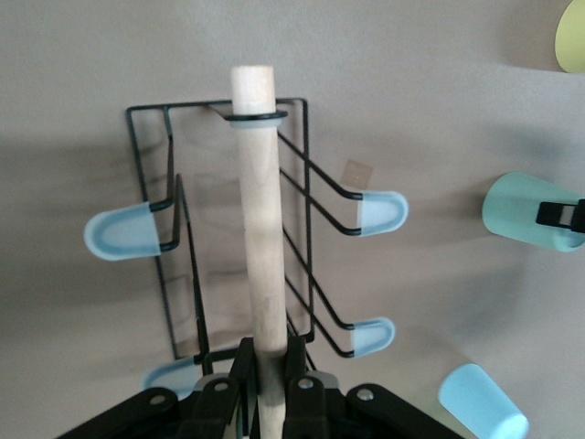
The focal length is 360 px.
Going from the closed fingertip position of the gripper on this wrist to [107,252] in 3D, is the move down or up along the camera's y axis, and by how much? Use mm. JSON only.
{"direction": "up", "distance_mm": 52}

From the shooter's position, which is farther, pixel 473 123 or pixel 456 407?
pixel 456 407

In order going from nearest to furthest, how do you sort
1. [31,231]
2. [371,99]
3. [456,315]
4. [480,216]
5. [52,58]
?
[52,58], [31,231], [371,99], [480,216], [456,315]

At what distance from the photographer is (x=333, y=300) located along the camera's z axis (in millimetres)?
370

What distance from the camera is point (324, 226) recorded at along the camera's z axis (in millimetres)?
338

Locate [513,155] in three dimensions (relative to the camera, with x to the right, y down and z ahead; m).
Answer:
(0.241, -0.075, 0.389)

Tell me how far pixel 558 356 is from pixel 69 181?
0.695 m

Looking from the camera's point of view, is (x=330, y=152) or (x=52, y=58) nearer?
(x=52, y=58)

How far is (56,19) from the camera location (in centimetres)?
22.4

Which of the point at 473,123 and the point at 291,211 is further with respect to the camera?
the point at 473,123

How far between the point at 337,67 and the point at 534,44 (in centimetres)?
21.7

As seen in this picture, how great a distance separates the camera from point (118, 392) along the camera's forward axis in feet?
1.054

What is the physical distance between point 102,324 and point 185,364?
17.9 cm

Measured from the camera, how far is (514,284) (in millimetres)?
461

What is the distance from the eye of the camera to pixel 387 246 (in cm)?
37.1

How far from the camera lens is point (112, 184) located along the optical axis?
0.265 m

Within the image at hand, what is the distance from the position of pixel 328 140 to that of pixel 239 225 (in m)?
0.108

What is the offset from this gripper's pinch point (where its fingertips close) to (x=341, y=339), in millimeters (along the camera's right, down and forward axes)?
(61, 66, 225)

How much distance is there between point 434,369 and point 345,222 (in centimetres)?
26.5

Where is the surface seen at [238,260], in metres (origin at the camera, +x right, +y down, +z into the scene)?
(-0.051, 0.033, 0.319)

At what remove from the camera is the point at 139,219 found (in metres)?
0.129

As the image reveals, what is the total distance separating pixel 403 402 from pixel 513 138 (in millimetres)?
372

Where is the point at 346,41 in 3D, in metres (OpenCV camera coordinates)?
(0.042, -0.149, 0.289)

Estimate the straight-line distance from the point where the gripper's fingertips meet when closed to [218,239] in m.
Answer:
0.161

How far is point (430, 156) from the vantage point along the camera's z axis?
0.354 m

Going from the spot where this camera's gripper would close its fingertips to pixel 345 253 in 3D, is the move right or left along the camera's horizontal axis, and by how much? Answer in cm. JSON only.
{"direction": "right", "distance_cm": 6.1}

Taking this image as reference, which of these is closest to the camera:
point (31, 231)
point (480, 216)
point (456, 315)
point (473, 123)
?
point (31, 231)
